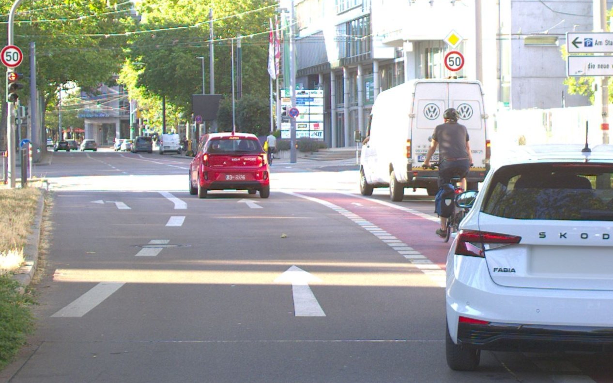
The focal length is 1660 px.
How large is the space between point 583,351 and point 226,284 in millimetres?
7153

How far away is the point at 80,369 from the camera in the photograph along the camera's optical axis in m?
10.5

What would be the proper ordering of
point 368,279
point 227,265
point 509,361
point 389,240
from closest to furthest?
point 509,361 → point 368,279 → point 227,265 → point 389,240

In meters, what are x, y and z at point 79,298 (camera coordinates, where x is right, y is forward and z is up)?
(-2.03, 14.95, -0.95)

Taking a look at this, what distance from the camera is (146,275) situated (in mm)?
17014

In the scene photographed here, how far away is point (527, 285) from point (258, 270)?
27.1 ft

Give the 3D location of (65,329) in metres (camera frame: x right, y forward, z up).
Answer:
(-1.81, 12.58, -1.03)

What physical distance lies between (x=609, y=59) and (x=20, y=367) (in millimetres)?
29780

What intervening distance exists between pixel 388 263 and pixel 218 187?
62.2 ft

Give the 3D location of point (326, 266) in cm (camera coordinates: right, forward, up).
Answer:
(22, 1836, -82)

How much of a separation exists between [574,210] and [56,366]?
3463 mm

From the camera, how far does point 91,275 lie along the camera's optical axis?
1702cm

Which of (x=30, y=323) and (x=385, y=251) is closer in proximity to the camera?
(x=30, y=323)

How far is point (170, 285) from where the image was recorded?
16.0 m

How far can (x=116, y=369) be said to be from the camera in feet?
34.9

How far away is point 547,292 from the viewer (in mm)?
9510

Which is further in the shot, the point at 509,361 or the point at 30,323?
the point at 30,323

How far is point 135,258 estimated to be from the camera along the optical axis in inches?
748

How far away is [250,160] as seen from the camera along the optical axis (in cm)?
3726

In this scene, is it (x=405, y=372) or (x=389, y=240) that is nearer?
(x=405, y=372)

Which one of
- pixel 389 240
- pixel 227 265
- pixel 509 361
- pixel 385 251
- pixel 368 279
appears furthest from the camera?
pixel 389 240

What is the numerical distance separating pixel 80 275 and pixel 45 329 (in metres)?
5.51

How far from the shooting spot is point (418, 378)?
10.1 metres
